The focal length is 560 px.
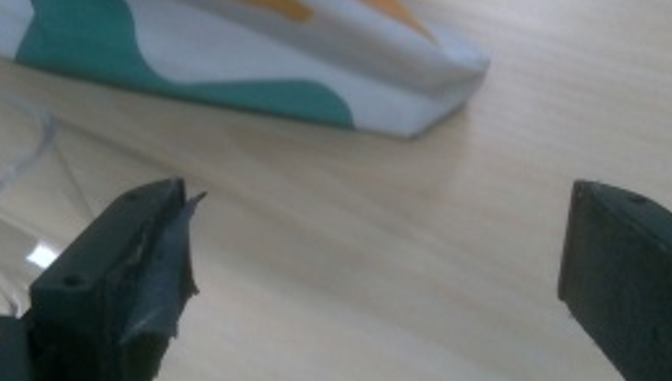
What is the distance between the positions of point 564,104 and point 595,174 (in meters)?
0.040

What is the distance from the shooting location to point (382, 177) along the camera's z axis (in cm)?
23.2

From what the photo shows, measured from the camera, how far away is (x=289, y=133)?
0.248 metres

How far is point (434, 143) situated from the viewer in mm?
244

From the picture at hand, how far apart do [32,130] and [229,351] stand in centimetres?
14.2

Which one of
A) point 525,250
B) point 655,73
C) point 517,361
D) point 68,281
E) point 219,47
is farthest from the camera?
point 655,73

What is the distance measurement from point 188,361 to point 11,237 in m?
0.091

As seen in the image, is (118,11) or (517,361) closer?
(517,361)

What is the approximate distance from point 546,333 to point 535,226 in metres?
0.043

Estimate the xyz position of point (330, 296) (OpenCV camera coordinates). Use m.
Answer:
(-0.002, 0.038, 0.201)

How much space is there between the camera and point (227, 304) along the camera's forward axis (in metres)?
0.199

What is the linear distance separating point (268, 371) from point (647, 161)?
176 millimetres

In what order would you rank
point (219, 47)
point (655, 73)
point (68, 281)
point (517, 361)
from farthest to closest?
1. point (655, 73)
2. point (219, 47)
3. point (517, 361)
4. point (68, 281)

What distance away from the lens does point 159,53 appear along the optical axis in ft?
0.794

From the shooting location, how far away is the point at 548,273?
20.7 centimetres

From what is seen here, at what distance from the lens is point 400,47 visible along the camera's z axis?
21.8 centimetres

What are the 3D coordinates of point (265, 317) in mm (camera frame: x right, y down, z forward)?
(-24, 44, 197)

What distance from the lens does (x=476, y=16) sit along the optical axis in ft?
0.969

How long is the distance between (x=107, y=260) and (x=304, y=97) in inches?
6.85

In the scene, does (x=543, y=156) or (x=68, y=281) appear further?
(x=543, y=156)

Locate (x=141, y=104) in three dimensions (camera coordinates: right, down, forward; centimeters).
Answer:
(-9.0, -4.0, 25.8)

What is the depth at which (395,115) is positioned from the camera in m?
0.233

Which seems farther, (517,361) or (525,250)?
(525,250)
